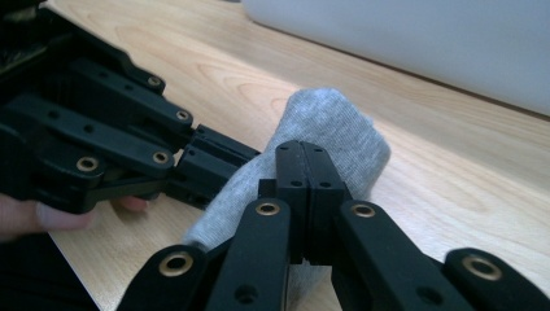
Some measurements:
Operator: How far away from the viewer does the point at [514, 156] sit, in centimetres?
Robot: Roughly 13.5 cm from the viewpoint.
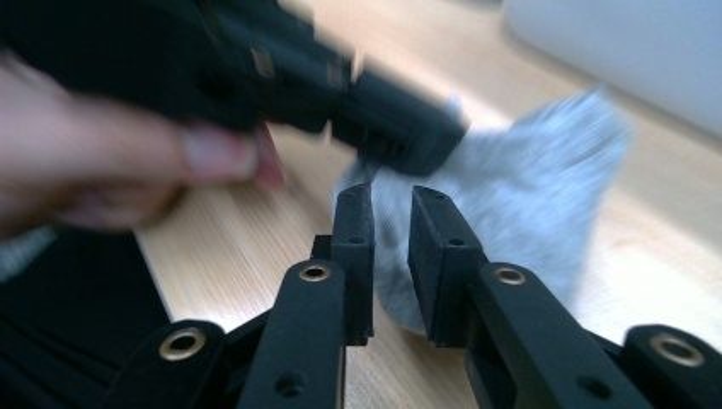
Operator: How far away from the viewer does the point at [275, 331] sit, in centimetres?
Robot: Roughly 5.3 cm from the viewpoint.
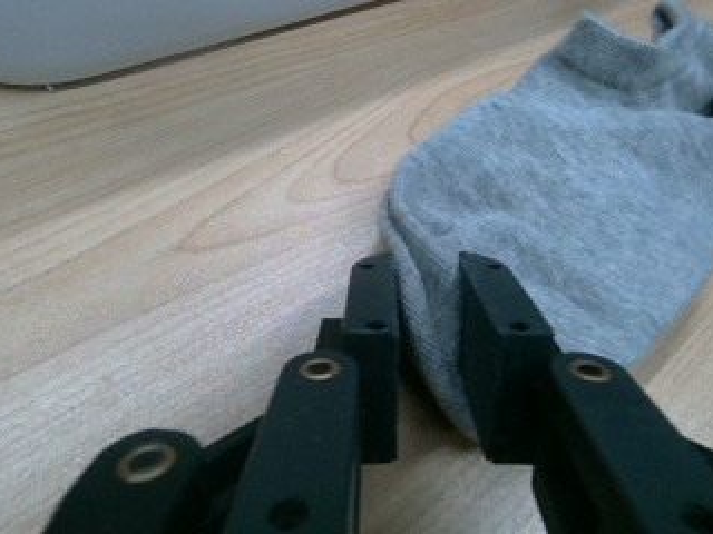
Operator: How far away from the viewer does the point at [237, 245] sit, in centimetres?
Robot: Roughly 12.1 cm from the viewpoint.
